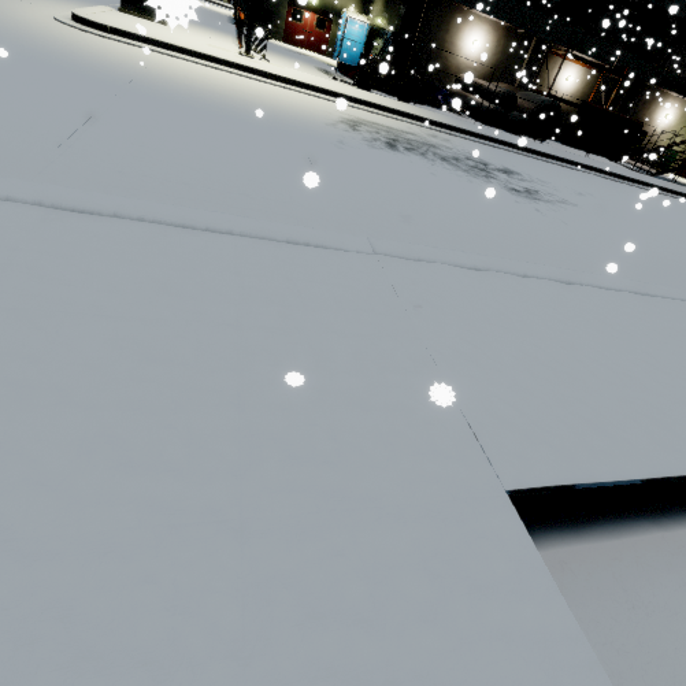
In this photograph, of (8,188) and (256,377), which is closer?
(256,377)

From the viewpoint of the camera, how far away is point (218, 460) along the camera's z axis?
1.92 m

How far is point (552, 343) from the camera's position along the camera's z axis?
349cm

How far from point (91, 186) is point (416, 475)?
4.07 meters

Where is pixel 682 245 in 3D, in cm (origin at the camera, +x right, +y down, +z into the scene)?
(817, -235, 972)

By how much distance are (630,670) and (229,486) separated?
2.07 meters

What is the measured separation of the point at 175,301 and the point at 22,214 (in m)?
1.34

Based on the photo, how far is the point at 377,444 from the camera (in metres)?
2.19

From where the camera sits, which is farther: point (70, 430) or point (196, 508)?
point (70, 430)

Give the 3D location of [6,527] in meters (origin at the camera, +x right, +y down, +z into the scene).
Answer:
(-1.08, 0.59, 1.56)

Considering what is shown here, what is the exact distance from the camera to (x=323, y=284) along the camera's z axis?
3.33 metres

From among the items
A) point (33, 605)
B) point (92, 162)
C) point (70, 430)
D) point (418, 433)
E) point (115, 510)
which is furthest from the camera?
point (92, 162)

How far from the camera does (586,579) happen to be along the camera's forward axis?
7.86 feet

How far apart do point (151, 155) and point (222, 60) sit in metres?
9.25

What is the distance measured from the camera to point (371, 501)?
1922mm

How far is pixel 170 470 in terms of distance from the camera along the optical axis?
72.2 inches

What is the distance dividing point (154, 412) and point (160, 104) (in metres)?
7.31

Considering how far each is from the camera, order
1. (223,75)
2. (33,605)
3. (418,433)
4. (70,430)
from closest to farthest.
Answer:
(33,605)
(70,430)
(418,433)
(223,75)

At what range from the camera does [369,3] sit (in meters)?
27.4

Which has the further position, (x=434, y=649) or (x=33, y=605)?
(x=434, y=649)

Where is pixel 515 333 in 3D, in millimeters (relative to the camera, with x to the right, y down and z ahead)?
(1420, -87, 3477)

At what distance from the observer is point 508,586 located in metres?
1.75

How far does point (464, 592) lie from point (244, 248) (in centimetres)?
276
